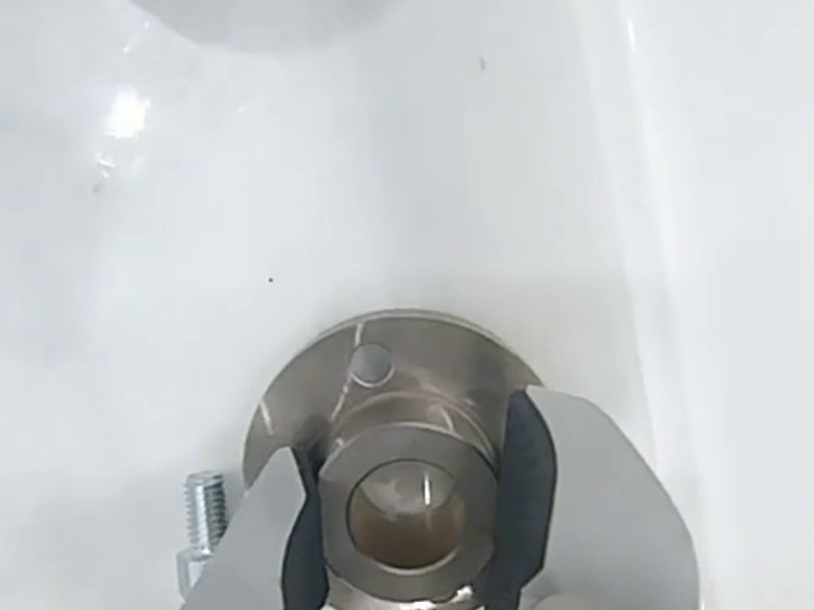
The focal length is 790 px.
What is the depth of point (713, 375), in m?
0.137
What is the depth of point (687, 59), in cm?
12.2
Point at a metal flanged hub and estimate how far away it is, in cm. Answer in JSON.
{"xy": [401, 399], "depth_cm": 11.9}
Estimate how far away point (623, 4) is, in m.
0.120
